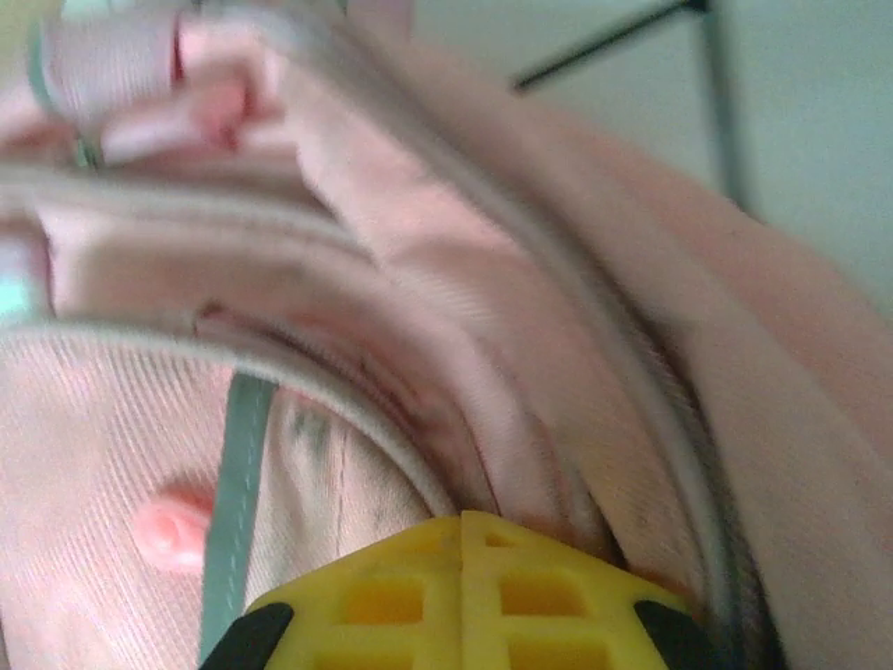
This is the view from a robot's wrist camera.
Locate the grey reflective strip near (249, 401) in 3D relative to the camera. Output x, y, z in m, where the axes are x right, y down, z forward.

-0.039, 0.012, 0.108

